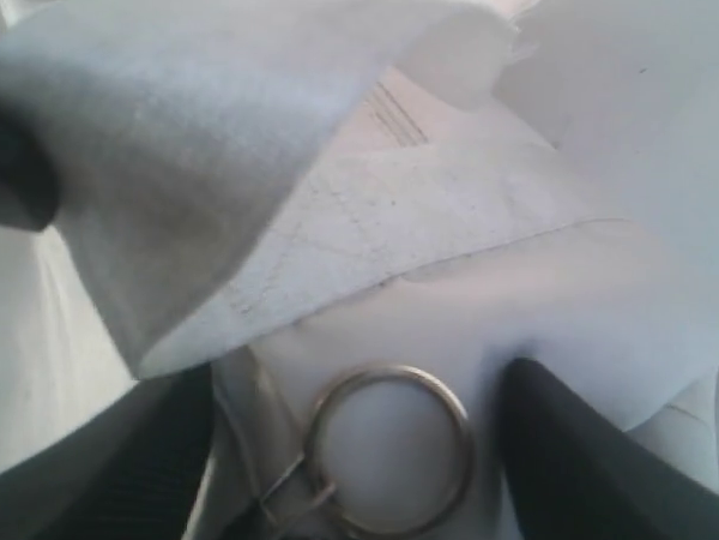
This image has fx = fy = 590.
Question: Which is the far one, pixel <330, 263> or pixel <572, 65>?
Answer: pixel <572, 65>

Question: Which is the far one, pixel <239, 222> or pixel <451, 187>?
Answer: pixel <451, 187>

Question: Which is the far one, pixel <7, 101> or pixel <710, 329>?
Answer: pixel <710, 329>

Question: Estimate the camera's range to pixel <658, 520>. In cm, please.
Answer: about 6.9 centimetres

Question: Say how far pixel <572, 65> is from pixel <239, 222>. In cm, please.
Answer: about 21.7 centimetres

